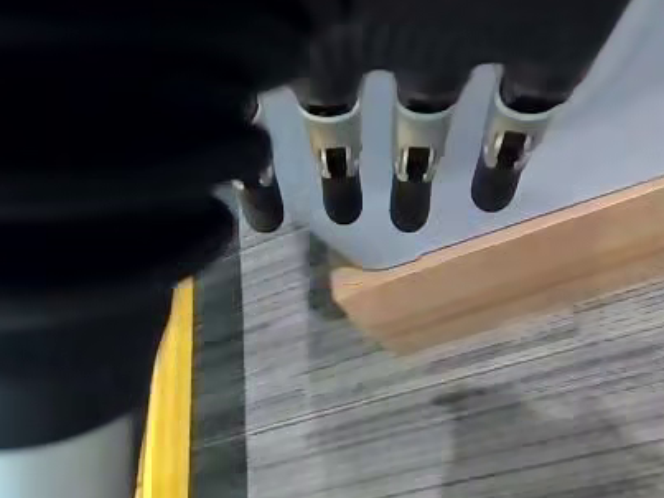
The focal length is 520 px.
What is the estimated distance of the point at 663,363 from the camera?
1.790 ft

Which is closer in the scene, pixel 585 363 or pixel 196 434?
pixel 585 363

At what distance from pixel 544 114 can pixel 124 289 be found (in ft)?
0.380

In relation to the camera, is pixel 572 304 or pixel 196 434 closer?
pixel 572 304

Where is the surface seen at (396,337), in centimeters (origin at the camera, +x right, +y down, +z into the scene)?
(8.0, 11.0, 63.9)

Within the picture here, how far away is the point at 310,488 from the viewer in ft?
2.139

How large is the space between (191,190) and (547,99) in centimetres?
8.9

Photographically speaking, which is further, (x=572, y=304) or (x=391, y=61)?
(x=572, y=304)

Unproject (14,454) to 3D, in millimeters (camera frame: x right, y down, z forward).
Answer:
(-44, 28, 70)

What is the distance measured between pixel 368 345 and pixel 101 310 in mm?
658

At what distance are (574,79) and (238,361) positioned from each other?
732 mm

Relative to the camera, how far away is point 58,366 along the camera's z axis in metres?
0.064

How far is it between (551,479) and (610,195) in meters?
0.309

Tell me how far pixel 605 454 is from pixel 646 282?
0.197 metres

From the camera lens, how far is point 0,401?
0.213ft

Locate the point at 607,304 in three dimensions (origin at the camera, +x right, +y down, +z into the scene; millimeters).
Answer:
(319, 65, 600)

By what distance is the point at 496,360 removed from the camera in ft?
2.022

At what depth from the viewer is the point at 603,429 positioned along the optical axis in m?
0.541

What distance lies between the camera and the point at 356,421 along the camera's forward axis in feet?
2.173

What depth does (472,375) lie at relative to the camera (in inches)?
24.47

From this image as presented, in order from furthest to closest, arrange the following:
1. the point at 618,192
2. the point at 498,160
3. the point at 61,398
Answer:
the point at 618,192 > the point at 498,160 > the point at 61,398

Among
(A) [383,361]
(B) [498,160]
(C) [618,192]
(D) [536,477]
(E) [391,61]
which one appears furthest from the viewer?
(A) [383,361]

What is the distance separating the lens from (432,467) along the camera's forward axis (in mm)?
597
